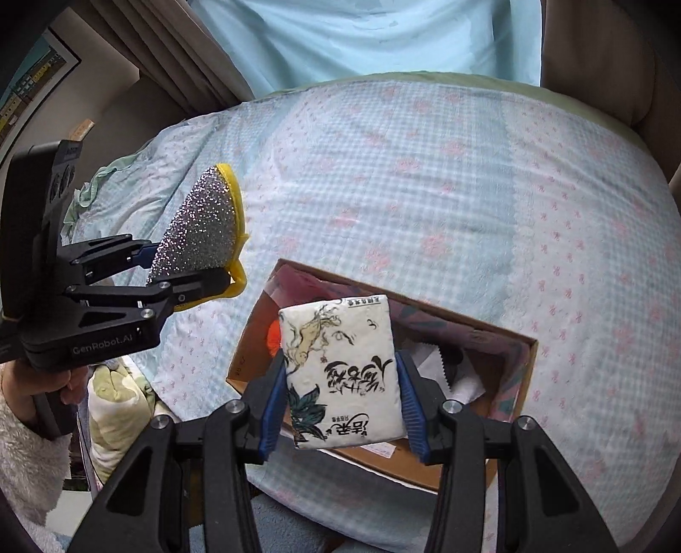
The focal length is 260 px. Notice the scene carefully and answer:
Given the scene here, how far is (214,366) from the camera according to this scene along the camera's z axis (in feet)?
1.428

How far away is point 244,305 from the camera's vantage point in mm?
454

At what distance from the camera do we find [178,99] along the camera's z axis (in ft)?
2.788

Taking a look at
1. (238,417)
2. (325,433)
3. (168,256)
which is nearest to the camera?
(238,417)

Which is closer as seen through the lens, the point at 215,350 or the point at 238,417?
the point at 238,417

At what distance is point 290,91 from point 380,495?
1.089 m

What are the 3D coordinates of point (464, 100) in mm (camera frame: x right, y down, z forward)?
(294, -449, 449)

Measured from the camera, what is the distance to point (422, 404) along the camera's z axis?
0.258ft

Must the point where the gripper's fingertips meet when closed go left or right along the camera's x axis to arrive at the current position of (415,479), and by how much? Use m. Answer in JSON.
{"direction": "right", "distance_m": 0.069}

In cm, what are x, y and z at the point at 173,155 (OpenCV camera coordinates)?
(-61.7, -48.9, 72.4)

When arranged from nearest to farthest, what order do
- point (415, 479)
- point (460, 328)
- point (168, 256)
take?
point (168, 256)
point (415, 479)
point (460, 328)

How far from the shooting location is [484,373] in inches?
11.07

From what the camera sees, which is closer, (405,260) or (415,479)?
(415,479)

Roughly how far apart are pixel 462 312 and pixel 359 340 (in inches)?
10.74

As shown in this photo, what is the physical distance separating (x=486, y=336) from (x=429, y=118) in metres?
0.482

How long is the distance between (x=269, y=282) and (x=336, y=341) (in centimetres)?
23.5

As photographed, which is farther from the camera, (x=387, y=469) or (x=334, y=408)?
(x=387, y=469)

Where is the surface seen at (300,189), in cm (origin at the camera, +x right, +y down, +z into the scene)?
(-8.2, -20.5, 50.6)

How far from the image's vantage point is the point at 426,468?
0.691ft

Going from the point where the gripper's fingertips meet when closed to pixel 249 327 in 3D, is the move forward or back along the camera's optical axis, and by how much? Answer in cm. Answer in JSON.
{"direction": "forward", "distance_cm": 18.1}

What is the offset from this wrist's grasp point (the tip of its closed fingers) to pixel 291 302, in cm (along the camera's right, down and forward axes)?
(-6.9, -1.8, 22.8)

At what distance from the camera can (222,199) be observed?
0.133 meters

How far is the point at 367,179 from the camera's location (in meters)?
0.456

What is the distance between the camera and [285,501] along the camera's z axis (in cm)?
31.0

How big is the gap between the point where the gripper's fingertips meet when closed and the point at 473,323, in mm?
159

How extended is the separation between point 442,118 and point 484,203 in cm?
24.8

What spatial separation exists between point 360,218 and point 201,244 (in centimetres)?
33.0
